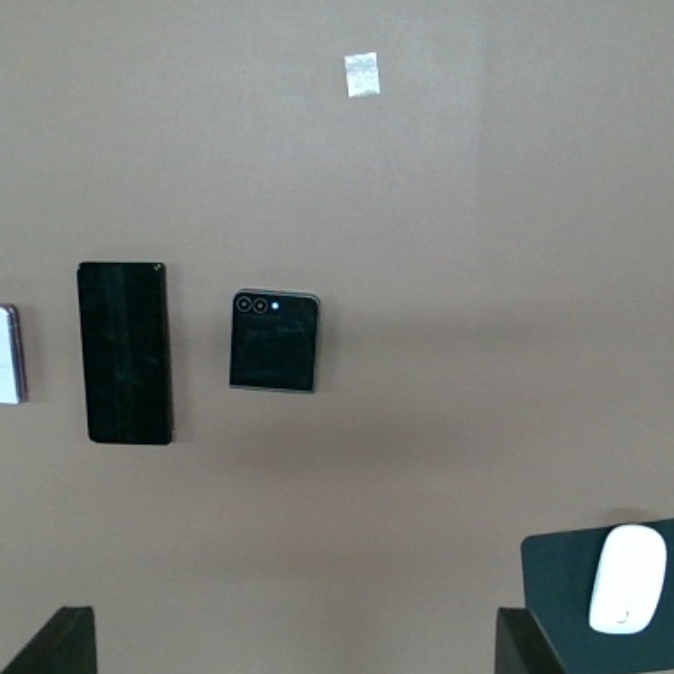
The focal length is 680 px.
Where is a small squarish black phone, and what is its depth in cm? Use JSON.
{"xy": [273, 342], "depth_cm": 57.3}
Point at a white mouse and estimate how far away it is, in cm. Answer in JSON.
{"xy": [632, 562], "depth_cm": 60.5}
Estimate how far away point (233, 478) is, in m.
0.611
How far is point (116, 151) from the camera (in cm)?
53.6
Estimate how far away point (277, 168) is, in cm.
53.7
